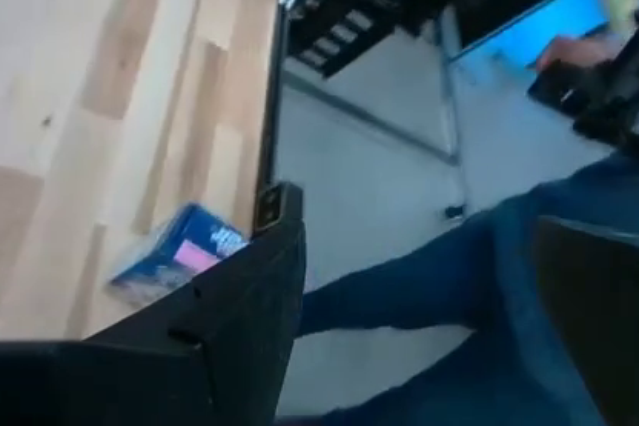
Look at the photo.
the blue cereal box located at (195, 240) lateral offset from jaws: left 12.2 centimeters
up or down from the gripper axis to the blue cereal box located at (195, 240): down
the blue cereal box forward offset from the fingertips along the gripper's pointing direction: 18.6 centimeters
